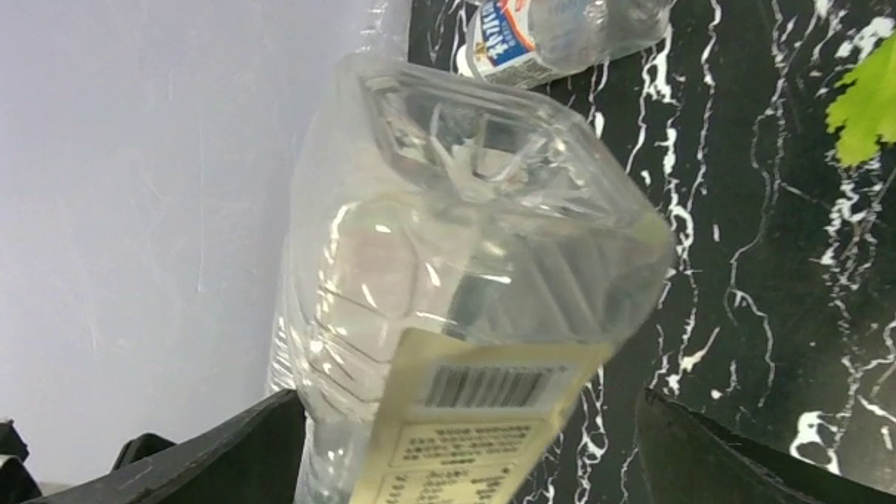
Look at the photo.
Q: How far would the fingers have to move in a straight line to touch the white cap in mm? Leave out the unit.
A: 428
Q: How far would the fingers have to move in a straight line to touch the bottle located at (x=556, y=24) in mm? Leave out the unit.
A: 312
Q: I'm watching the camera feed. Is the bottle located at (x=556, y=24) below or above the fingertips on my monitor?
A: above
